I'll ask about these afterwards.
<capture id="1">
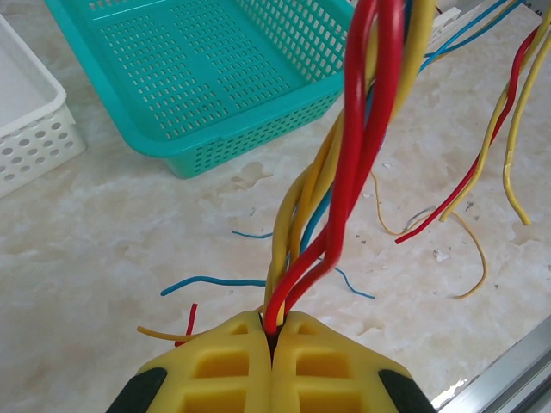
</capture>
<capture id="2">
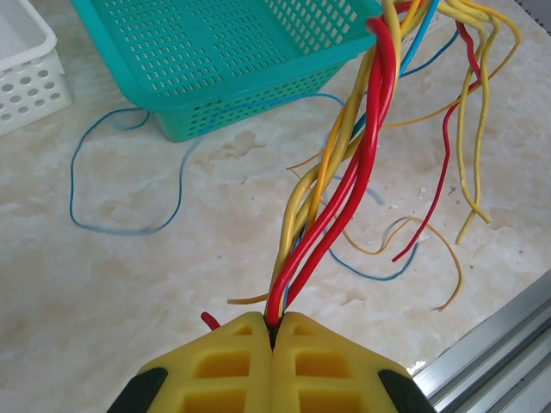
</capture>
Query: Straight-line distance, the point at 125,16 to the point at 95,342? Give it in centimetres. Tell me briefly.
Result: Straight line: 36.1 cm.
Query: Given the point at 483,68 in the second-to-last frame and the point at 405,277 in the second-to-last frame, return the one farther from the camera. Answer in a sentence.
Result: I think the point at 483,68 in the second-to-last frame.
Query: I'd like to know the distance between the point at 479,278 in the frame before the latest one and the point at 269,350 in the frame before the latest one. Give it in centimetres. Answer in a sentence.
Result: It's about 34.5 cm.
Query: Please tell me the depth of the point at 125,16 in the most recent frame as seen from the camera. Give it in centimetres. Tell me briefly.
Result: Maybe 39.8 cm.
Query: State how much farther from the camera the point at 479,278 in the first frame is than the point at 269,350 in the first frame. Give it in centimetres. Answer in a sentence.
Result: My estimate is 26.8 cm.
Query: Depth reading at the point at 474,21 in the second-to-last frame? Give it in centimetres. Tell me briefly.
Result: Depth: 50.5 cm.
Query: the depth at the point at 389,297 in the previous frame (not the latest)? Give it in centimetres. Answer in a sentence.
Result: Its depth is about 32.3 cm.
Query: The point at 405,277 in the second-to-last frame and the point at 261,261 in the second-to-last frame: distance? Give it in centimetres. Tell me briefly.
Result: 14.3 cm or so.
